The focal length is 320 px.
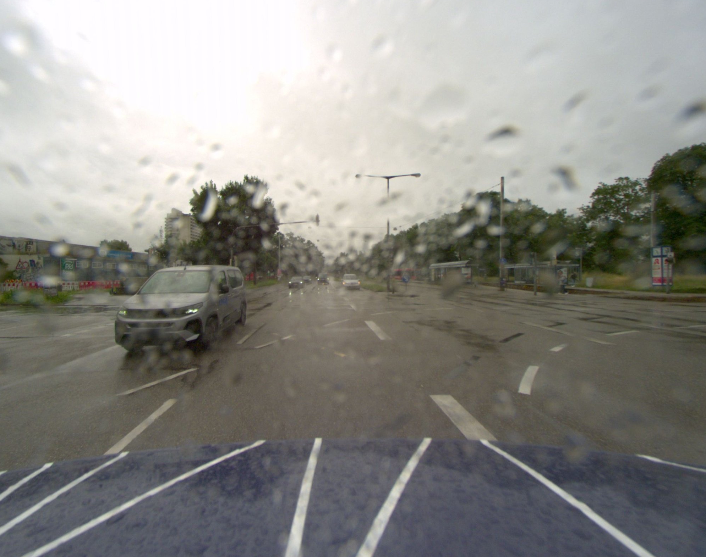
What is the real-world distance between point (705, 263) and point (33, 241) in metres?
85.0

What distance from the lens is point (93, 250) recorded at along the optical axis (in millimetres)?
46321

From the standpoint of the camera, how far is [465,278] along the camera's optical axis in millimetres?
40577

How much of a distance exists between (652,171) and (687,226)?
9.68m

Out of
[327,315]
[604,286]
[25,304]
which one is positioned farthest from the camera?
[604,286]

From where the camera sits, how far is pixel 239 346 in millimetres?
7231

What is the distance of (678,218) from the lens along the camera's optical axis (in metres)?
47.6

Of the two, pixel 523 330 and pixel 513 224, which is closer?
pixel 523 330

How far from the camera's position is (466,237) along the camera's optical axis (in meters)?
73.2

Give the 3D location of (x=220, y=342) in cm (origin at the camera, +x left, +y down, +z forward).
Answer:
(327, 157, 758)

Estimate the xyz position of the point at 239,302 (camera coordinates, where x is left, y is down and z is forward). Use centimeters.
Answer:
(327, 68, 881)

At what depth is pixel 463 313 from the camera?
543 inches

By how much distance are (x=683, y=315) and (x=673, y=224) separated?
4530cm

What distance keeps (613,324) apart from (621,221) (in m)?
73.5

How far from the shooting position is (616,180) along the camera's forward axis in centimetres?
6952

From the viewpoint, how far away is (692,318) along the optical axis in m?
13.4

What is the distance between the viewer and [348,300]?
20183mm

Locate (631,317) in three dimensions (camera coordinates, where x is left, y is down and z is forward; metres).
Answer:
(-10.31, 1.46, 13.41)

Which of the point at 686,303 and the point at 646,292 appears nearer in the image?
the point at 686,303

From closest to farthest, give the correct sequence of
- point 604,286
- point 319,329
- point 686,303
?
point 319,329
point 686,303
point 604,286

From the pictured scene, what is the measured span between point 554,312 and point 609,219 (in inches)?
2873

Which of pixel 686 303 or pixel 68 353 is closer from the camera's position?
pixel 68 353

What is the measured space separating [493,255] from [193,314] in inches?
2865
